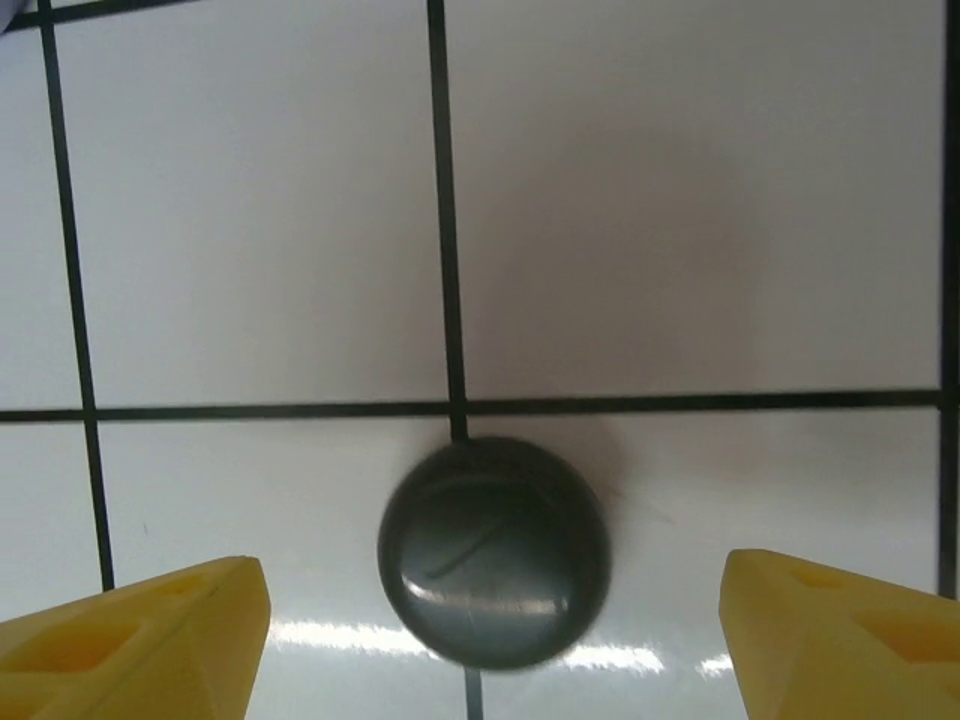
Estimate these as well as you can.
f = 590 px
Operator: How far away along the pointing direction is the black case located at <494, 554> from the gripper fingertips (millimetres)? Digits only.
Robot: 23
